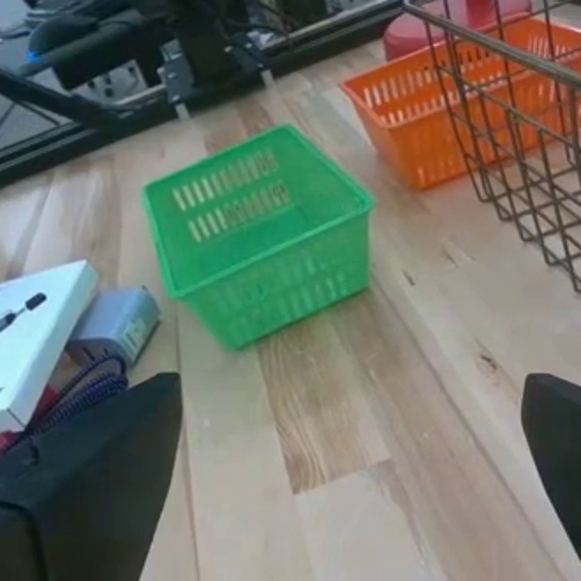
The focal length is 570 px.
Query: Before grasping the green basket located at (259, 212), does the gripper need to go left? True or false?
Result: True
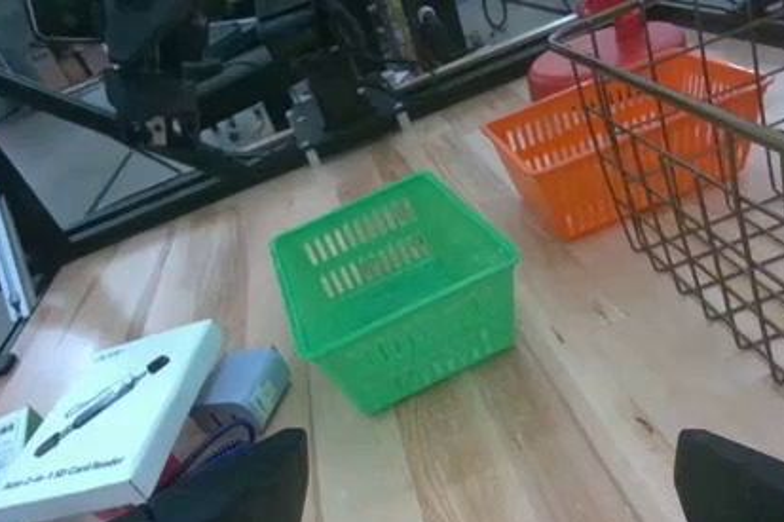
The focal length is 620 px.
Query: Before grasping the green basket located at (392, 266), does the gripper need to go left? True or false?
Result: True
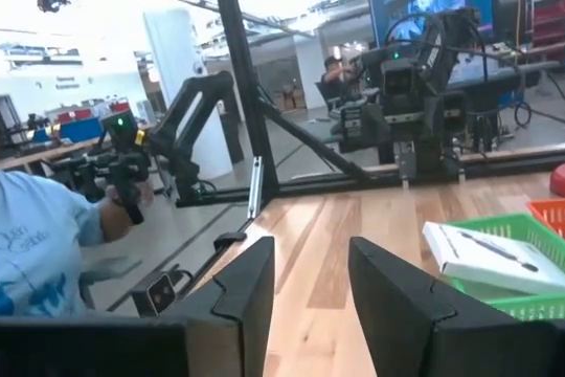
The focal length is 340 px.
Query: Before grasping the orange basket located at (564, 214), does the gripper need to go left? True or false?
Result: False
